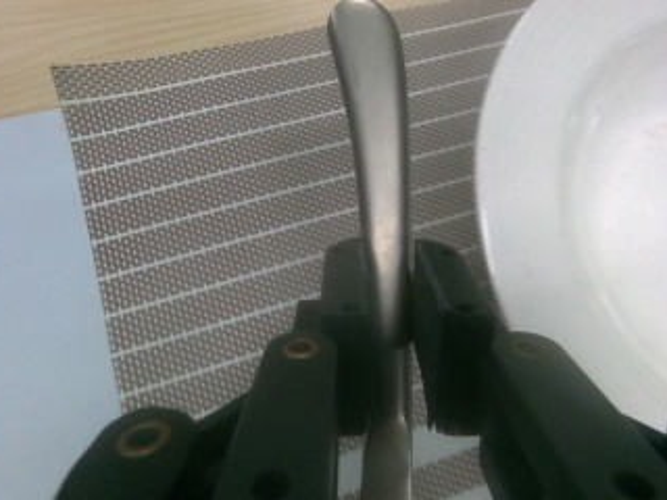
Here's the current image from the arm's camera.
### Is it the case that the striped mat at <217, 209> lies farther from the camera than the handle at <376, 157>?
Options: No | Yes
Yes

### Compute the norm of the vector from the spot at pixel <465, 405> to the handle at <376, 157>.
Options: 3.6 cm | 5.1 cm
5.1 cm

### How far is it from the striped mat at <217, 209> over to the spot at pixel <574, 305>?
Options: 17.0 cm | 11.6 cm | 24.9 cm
11.6 cm

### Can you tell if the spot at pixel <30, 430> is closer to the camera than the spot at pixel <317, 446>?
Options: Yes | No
No

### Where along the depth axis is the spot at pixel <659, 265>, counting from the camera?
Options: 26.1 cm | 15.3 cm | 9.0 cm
15.3 cm

